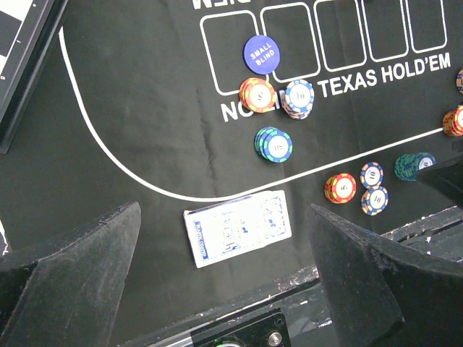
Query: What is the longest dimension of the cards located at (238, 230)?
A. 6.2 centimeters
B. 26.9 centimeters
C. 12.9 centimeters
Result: C. 12.9 centimeters
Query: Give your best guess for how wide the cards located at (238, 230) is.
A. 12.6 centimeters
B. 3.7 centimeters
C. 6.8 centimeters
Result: C. 6.8 centimeters
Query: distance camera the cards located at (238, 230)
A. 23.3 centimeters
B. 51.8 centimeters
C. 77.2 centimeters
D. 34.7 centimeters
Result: D. 34.7 centimeters
